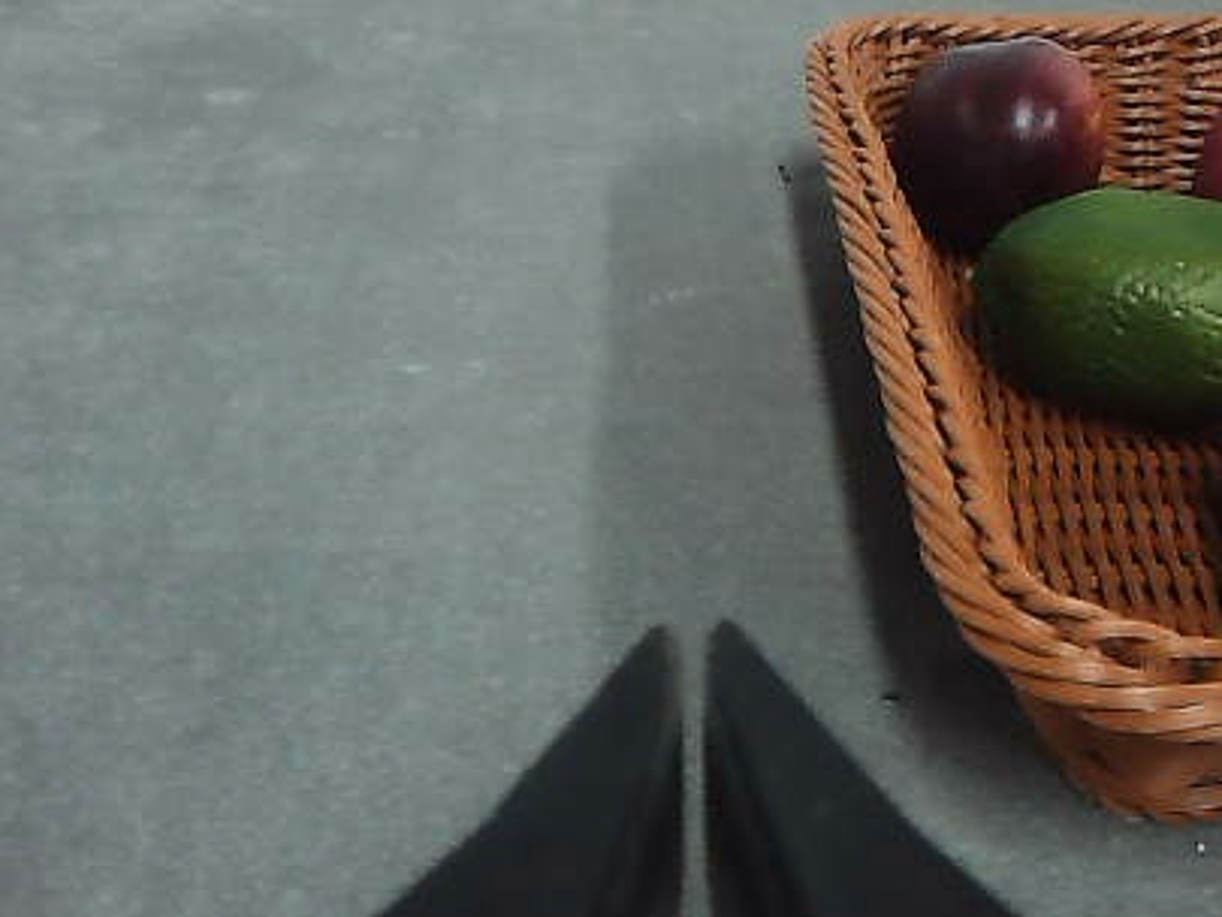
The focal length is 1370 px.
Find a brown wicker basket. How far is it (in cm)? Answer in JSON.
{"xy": [1126, 668], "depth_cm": 21.6}
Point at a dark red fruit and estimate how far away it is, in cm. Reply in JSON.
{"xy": [1000, 131], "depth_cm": 38.5}
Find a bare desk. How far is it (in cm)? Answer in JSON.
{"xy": [251, 456], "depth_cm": 33.5}
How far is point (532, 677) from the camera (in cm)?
27.8
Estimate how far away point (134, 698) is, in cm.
27.0
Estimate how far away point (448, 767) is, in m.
0.26
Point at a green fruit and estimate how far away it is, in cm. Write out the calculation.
Pixel: (1157, 300)
Edges: (1146, 419), (1170, 194)
Span in the image = √((1170 - 1146)² + (419 - 194)²) = 226 px
True span ≈ 5.5 cm
Distance from the camera = focal length × true span / span in the image = 1370 × 5.5 / 226 = 33.3 cm
